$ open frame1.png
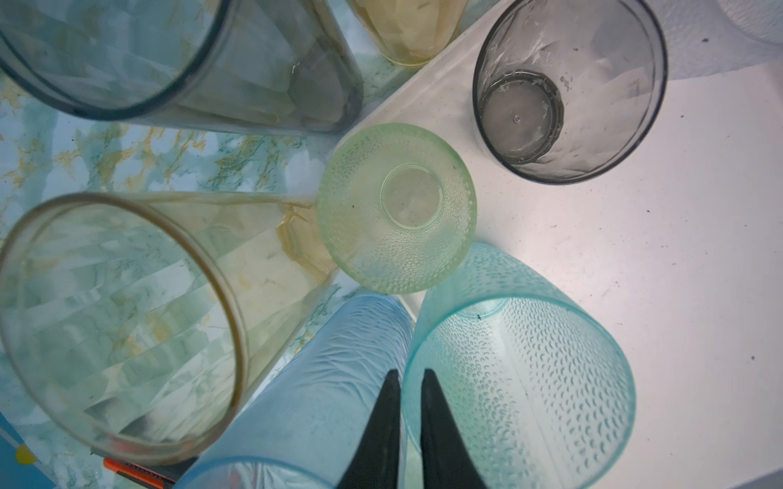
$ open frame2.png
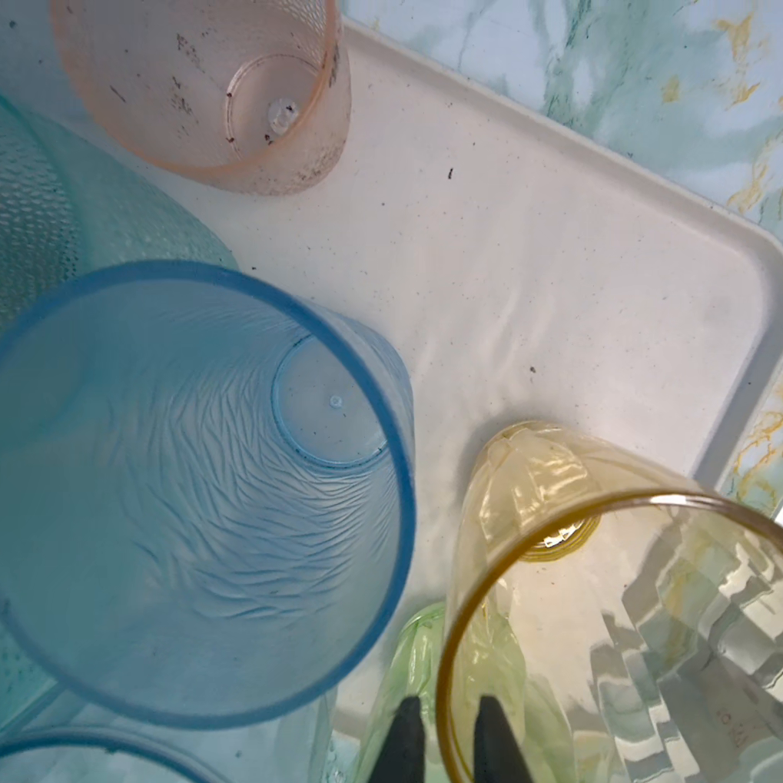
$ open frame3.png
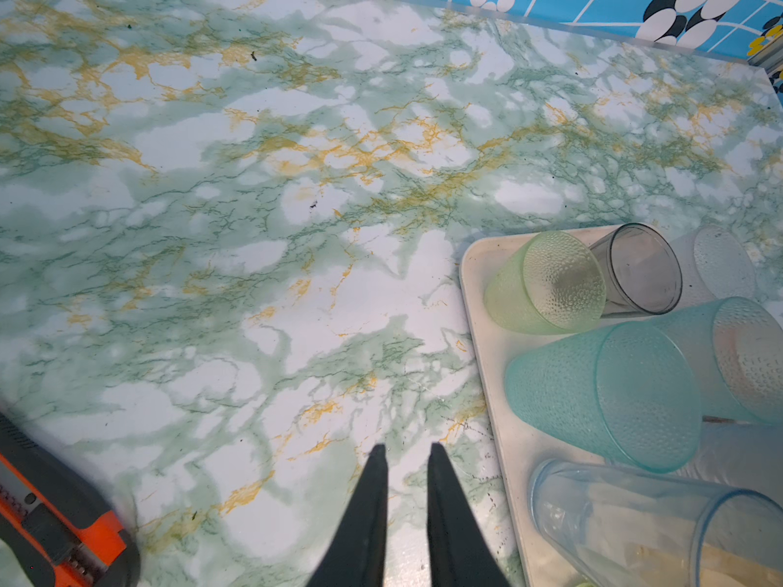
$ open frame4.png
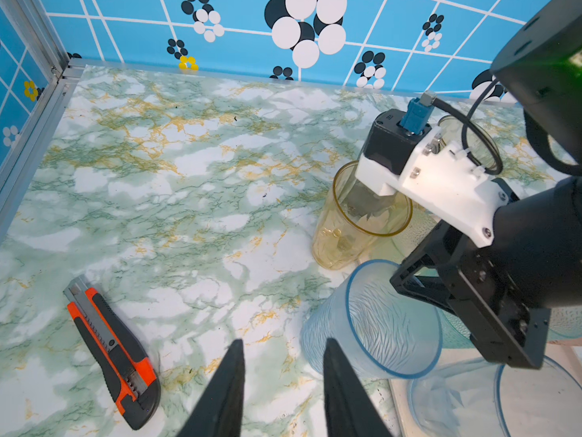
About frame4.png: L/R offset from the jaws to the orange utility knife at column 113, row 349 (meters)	0.172 left
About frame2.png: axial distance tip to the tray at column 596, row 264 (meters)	0.162
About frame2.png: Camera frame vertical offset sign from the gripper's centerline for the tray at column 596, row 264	up
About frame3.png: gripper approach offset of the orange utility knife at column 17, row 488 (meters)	0.059
